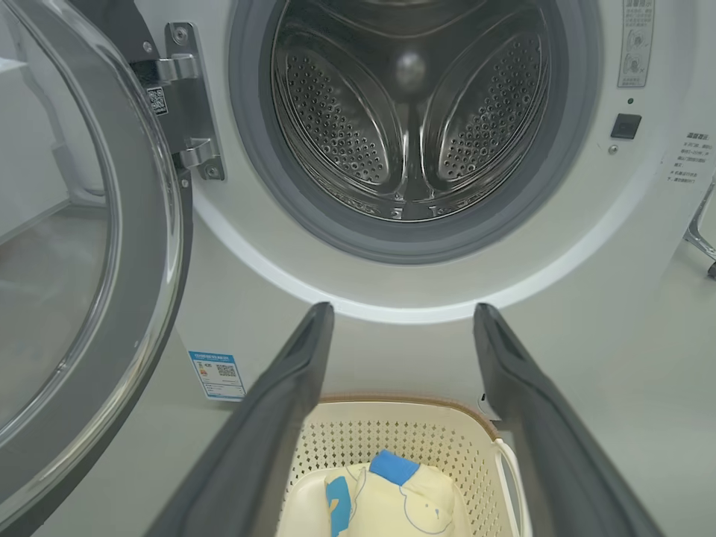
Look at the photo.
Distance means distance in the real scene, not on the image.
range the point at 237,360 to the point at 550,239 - 430 millimeters
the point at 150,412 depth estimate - 611 millimeters
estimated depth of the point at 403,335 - 459 millimeters
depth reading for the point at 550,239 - 372 millimeters
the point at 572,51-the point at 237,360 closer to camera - the point at 572,51
